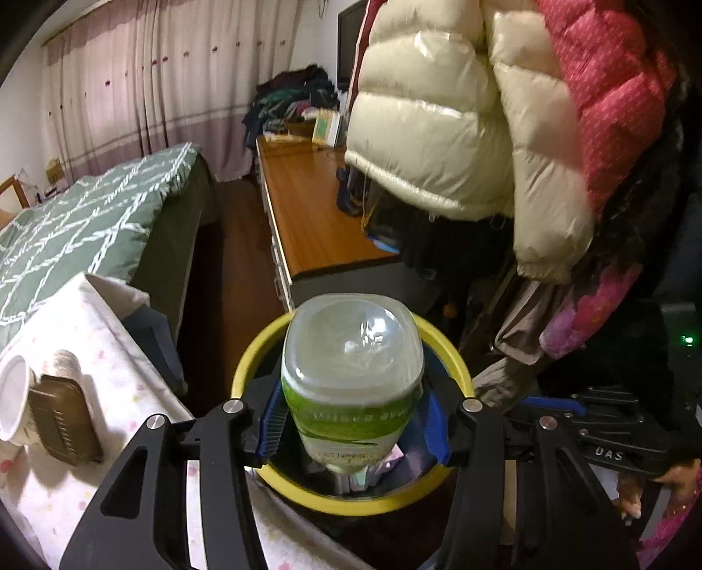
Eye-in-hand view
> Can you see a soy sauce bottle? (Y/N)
N.
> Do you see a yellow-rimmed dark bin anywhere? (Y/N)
Y.
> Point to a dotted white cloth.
(132, 395)
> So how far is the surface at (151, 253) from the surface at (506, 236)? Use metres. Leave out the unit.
0.942
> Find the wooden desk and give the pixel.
(316, 211)
